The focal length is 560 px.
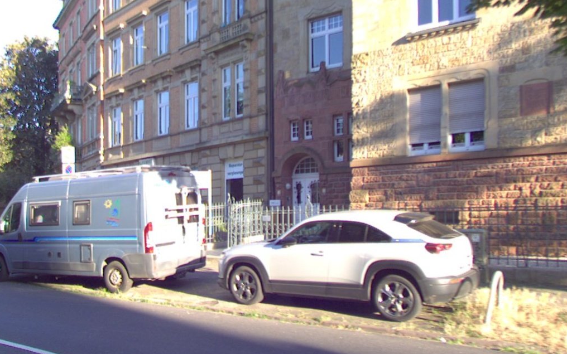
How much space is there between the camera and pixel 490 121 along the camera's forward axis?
16.3 meters

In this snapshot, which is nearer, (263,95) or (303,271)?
(303,271)

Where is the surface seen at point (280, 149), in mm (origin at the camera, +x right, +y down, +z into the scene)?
(-183, -1024, 21525)

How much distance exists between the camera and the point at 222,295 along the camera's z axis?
404 inches

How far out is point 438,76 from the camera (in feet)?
55.8

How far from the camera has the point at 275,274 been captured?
30.8 ft

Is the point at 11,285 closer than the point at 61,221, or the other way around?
the point at 11,285

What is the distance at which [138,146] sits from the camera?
28.8m

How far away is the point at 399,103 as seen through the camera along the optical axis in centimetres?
1752

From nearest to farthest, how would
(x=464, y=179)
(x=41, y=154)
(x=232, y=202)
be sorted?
(x=464, y=179)
(x=232, y=202)
(x=41, y=154)

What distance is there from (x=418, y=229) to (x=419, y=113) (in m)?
9.55

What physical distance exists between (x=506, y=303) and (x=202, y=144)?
17475 millimetres

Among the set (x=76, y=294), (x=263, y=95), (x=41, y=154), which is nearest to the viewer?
(x=76, y=294)

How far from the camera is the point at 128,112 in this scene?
29464mm

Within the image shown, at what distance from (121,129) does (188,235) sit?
19.9 m

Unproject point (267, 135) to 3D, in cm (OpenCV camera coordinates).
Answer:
(-69, -155, 2204)

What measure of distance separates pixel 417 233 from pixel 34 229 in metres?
8.41

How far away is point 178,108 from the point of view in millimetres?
26327

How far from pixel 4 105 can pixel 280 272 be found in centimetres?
4392

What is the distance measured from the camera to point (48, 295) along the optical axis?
10107 mm

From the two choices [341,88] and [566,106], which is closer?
[566,106]

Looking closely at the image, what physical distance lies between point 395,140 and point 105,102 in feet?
64.2

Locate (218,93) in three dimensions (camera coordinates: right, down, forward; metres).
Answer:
(-2.84, -3.50, 24.17)
